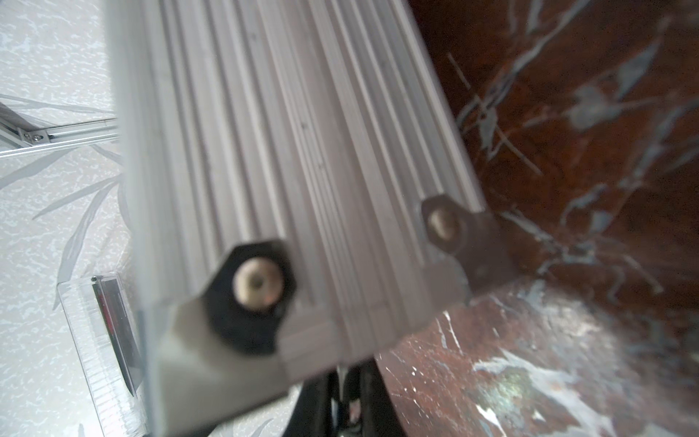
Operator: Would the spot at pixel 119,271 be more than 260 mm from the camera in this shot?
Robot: yes
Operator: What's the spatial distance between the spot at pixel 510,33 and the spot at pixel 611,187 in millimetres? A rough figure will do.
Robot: 42
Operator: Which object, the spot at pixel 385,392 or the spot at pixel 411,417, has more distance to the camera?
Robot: spot at pixel 411,417
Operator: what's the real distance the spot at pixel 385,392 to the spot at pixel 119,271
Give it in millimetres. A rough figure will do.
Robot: 743
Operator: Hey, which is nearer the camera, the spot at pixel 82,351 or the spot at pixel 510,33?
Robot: spot at pixel 510,33
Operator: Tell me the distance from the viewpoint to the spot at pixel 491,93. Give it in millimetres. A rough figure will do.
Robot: 71
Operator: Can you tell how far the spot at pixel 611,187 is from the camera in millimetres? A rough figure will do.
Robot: 56
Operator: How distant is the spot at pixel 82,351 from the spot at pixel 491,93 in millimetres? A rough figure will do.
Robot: 703
